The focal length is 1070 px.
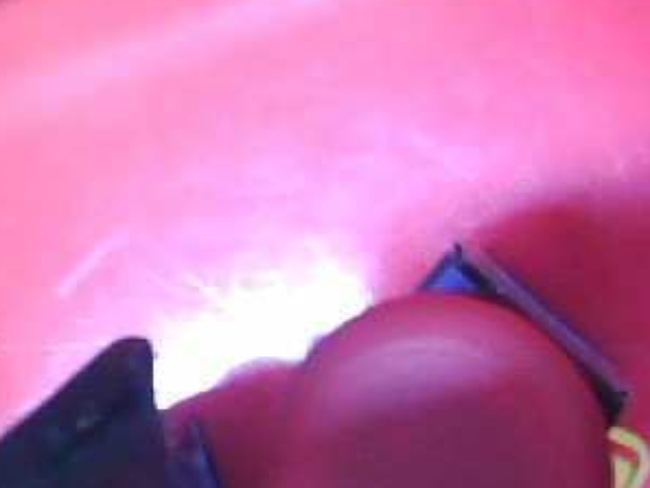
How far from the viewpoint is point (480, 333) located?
0.116 m

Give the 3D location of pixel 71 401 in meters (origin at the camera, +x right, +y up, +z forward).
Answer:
(-0.022, -0.014, 0.101)

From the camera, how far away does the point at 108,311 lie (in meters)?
0.207

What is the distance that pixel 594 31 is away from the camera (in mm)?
184

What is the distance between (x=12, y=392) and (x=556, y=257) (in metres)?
0.104

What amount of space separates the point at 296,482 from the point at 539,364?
1.13 inches

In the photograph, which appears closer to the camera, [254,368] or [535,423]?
[535,423]

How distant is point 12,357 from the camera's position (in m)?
0.212

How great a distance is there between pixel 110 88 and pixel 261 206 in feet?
0.119

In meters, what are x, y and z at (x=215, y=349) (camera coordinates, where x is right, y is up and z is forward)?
(-0.020, -0.019, 0.203)

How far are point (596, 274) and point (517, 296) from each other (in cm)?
1.4

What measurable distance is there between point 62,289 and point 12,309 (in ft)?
0.034

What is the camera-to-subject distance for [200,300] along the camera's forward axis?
0.203m

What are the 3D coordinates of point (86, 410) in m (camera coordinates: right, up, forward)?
(-0.021, -0.014, 0.099)

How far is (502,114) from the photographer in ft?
0.619

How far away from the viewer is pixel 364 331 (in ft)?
0.392

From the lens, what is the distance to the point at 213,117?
20.1 cm

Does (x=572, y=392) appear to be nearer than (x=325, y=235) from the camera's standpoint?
Yes

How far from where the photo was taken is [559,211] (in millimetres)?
187

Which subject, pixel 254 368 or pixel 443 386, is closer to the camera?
pixel 443 386
